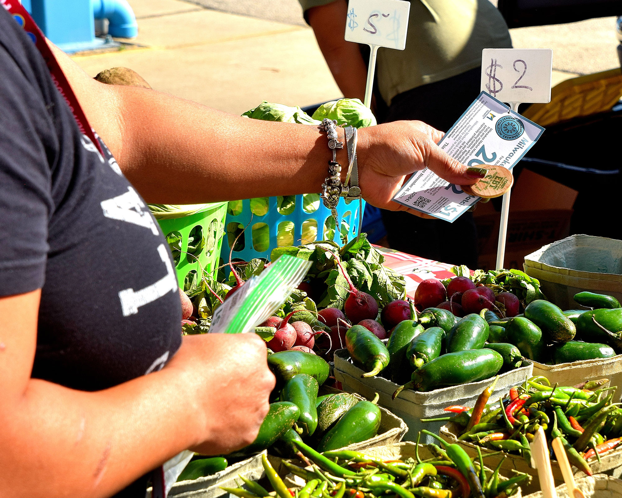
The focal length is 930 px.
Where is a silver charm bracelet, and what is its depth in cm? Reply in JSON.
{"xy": [334, 170], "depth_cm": 99.8}
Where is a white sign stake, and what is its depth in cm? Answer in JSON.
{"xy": [513, 91], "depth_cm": 117.1}
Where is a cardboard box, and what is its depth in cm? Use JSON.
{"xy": [525, 220], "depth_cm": 159.9}
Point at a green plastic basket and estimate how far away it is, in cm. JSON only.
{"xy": [202, 250], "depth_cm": 113.4}
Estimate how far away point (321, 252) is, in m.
1.14
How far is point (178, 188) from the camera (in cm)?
93.1
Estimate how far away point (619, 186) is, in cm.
162.5
